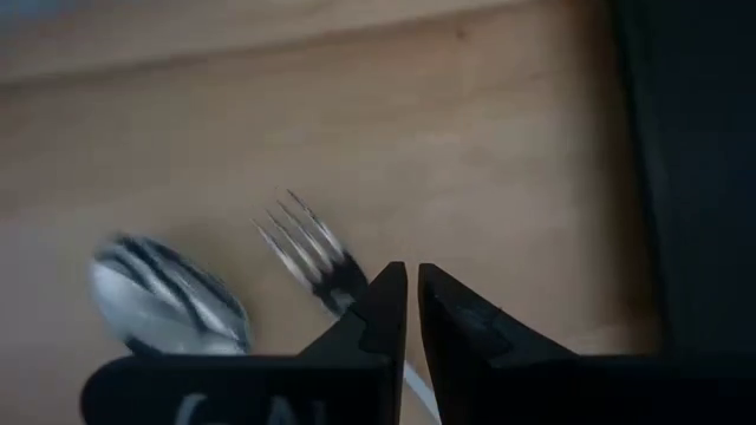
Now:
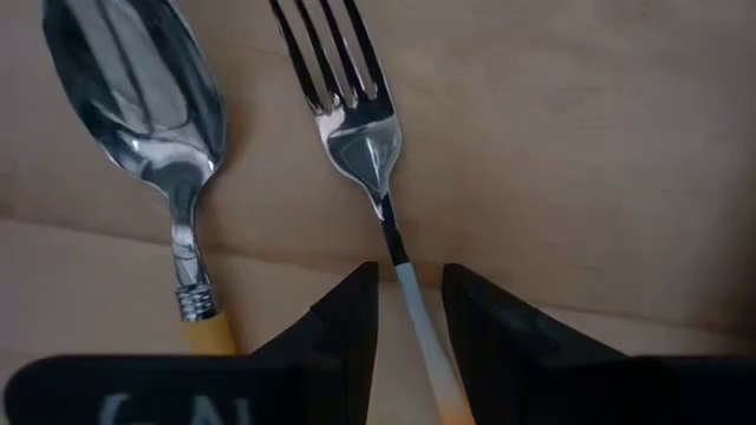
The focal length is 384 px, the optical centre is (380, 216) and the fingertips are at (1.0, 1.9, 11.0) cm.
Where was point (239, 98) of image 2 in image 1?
[247, 299]
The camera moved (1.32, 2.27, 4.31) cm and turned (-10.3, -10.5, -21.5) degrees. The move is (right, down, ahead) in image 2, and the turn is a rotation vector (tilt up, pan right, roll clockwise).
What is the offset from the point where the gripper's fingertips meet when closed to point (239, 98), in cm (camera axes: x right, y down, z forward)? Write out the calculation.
Same point in image 1: (247, 299)
Lens distortion: small
Corrected for the turn = (247, 299) rotated by (10.3, 10.5, 21.5) degrees = (314, 190)
Parallax in y = 190 - 98 = 92 px
Pixels from centre = 190 - 216 = -26 px
Depth = (focal length * move down - pixels from centre * move ahead) / parallax = (384 * 2.27 - (-26) * 4.31) / 92 = (871.68 - (-112.06)) / 92 = 983.74 / 92 = 10.7 cm
Right of the camera = (x - centre x) * depth / focal length = (239 - 380) * 10.7 / 384 = -3.9 cm
Down from the camera = (y - centre y) * depth / focal length = (98 - 216) * 10.7 / 384 = -3.3 cm
From the fingertips = (right, down, depth) - fingertips = (-3.9, -3.3, 10.7) - (1.0, 1.9, 11.0) = (-4.9, -5.2, -0.3) cm
Between the fingers? no
